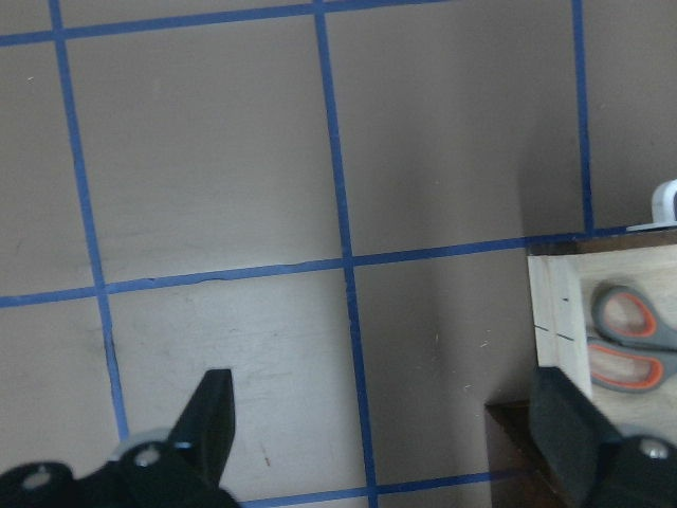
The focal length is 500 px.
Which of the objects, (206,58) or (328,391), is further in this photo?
(328,391)

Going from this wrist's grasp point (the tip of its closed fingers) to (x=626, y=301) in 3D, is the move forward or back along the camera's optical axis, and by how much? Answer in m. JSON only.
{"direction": "forward", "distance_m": 0.218}

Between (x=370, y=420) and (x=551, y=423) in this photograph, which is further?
(x=370, y=420)

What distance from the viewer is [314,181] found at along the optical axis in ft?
1.54

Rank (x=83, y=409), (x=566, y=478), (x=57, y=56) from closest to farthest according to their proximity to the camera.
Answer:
(x=566, y=478) < (x=57, y=56) < (x=83, y=409)

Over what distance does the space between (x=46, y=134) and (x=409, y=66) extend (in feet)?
1.13

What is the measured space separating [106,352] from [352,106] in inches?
13.11

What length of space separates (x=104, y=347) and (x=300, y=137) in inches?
10.86

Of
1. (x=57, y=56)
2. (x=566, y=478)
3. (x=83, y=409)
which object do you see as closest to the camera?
(x=566, y=478)

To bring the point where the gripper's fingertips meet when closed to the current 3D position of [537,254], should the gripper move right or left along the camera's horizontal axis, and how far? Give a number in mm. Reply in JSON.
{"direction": "right", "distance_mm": 140}

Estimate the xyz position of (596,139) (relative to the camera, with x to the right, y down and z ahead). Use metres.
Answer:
(0.241, -0.109, 0.478)

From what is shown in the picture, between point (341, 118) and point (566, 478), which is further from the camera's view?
point (341, 118)

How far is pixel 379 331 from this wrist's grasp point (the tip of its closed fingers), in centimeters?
33.1

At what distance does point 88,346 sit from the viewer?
47.4cm

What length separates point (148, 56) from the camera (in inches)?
17.84

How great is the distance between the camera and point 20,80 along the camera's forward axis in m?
0.45

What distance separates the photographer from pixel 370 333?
1.596ft

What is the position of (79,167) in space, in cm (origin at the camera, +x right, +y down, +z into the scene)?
(-24.8, -7.9, 45.9)

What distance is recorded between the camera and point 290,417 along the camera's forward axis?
1.610 ft

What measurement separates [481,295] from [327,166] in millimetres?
197

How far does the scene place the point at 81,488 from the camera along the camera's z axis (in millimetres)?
96

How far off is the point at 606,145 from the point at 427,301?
23.0 centimetres

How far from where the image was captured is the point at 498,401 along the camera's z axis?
19.67 inches

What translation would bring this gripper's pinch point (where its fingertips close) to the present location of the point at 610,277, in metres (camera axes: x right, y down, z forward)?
(0.190, -0.019, 0.218)

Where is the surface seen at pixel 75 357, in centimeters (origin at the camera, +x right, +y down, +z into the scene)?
(-26.1, 10.1, 47.4)

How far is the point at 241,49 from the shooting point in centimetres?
45.6

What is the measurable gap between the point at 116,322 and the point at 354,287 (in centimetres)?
23.0
